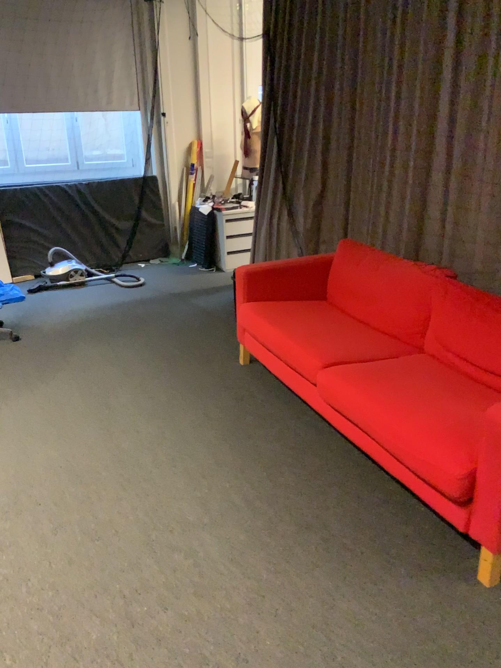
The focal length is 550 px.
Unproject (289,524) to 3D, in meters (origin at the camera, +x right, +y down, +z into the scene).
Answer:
(0.16, 0.77, 2.13)

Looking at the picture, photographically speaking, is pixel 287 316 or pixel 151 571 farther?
pixel 287 316

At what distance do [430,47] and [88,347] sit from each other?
2818 millimetres

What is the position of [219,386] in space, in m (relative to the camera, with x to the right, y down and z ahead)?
(-0.18, 0.35, 3.24)

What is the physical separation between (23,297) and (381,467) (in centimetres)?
369

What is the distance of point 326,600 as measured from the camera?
180 cm

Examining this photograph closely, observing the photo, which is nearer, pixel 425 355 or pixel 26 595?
pixel 26 595

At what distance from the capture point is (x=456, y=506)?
1.88 metres

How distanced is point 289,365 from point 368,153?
167 cm

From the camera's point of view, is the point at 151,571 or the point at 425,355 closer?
the point at 151,571

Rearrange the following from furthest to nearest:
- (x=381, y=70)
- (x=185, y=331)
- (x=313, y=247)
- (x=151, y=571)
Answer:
(x=313, y=247)
(x=185, y=331)
(x=381, y=70)
(x=151, y=571)

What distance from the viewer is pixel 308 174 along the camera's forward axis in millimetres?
4160

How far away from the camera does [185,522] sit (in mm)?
2162

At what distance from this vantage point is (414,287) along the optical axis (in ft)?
9.25

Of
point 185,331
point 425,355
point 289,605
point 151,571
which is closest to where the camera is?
point 289,605

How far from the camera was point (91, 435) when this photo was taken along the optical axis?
109 inches

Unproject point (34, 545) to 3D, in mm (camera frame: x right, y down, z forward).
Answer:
(-806, 818, 2061)

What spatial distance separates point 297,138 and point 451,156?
1441mm

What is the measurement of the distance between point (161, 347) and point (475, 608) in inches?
100

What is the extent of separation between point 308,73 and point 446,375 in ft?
8.64

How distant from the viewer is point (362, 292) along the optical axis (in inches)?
124

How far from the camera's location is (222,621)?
173 cm

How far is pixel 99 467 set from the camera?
2.51 m
